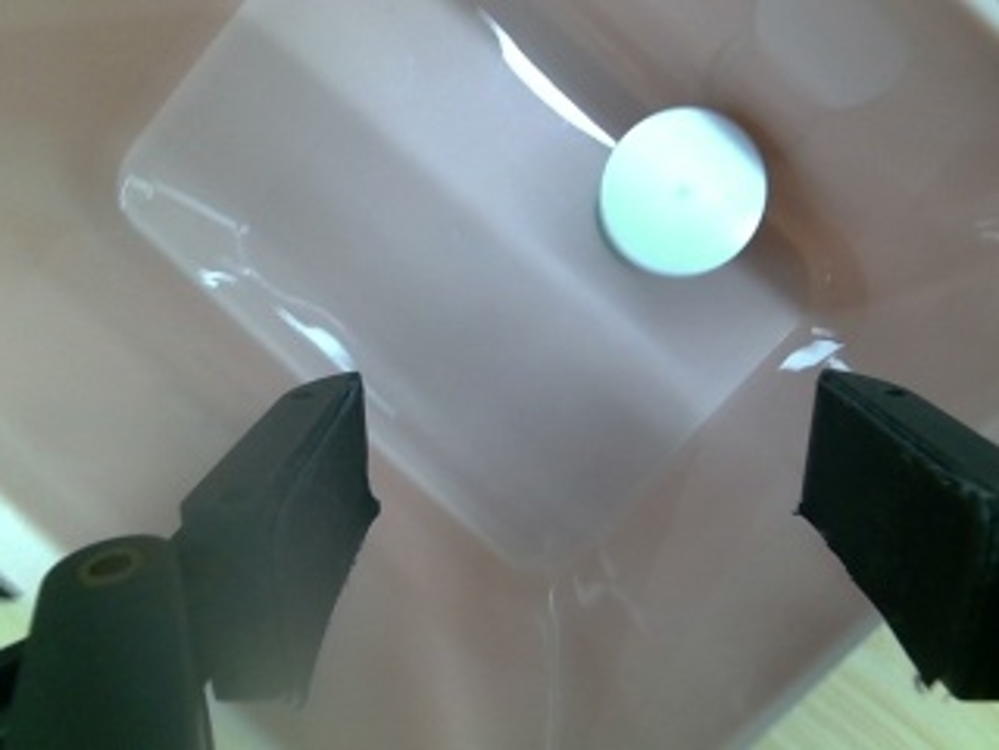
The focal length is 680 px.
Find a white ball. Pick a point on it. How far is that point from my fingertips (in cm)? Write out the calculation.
Where the fingertips would meet: pixel (580, 414), depth ≈ 11.2 cm
White ball: pixel (685, 170), depth ≈ 16.5 cm
Ahead = object depth − fingertip depth = 16.5 − 11.2 = 5.3 cm
Right of the fingertips ≈ 3.0 cm
Down from the fingertips ≈ -5.6 cm
Distance = √(ahead² + right² + down²) = √(5.3² + 3.0² + (-5.6)²) = 8.3 cm
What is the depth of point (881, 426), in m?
0.08
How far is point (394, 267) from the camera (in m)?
0.23
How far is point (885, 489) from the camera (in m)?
0.08
